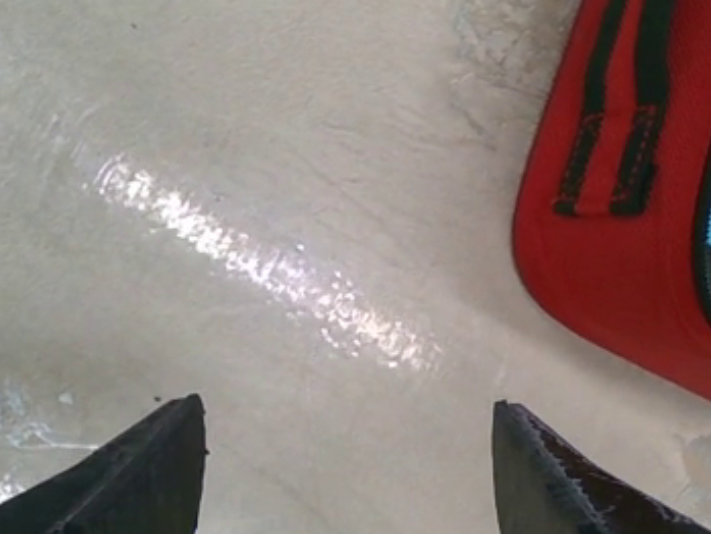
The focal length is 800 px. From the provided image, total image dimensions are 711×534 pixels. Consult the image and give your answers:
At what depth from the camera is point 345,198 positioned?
25.7 centimetres

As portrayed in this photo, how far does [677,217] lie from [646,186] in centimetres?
1.5

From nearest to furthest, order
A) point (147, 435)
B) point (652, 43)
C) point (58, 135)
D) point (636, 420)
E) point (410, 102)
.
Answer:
point (147, 435) → point (58, 135) → point (652, 43) → point (410, 102) → point (636, 420)

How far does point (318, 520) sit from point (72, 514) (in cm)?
17.7

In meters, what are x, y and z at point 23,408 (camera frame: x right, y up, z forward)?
(-0.090, -0.039, 0.218)

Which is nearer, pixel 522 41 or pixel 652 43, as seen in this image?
pixel 652 43

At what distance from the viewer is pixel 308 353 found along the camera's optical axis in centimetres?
25.4

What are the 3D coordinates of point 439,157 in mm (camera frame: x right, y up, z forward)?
(29, 37, 271)

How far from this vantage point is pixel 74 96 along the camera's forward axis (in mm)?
221

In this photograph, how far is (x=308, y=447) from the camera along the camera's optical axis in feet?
0.838

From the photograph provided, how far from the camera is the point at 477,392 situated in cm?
28.2

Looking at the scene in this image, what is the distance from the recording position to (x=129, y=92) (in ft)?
0.745

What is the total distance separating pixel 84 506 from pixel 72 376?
5.45 inches

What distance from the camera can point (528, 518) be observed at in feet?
0.365

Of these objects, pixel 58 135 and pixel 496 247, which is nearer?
pixel 58 135

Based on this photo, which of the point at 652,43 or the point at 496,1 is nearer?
the point at 652,43

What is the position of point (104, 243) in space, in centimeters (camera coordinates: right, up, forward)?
(-7.0, 0.6, 22.6)

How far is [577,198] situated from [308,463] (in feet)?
0.400

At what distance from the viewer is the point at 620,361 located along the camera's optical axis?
1.022ft

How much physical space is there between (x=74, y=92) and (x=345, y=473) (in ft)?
0.469

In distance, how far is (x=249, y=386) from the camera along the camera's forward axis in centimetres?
24.6

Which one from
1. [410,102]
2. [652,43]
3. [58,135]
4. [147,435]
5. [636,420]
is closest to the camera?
[147,435]

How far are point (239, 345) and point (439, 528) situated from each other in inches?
3.96
